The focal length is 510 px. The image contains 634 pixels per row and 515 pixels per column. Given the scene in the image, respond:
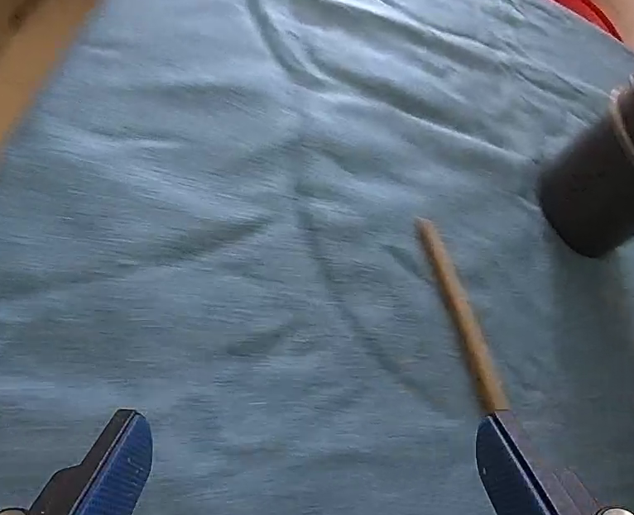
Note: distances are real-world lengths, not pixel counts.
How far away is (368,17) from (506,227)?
186 millimetres

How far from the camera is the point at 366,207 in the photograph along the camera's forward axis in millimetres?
256

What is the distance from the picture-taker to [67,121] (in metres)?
0.224

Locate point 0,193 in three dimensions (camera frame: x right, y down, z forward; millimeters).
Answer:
(-141, -30, 194)

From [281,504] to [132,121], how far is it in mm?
190

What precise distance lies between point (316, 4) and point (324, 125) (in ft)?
0.407

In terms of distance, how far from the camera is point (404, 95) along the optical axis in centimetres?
31.3

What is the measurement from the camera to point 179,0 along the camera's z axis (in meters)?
0.294

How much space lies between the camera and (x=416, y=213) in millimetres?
265

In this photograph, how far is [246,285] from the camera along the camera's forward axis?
0.215 meters

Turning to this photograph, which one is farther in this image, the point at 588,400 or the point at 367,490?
the point at 588,400

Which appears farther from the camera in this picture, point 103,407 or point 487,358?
point 487,358

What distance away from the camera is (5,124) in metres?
1.010

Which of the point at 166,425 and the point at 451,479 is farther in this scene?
the point at 451,479

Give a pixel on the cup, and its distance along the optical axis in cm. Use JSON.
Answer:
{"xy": [617, 185], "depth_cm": 25.2}

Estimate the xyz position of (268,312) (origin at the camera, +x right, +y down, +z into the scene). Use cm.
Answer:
(-2.0, 2.3, 21.2)

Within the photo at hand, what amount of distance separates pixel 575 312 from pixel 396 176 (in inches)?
5.24

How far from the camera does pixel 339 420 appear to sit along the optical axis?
199 mm
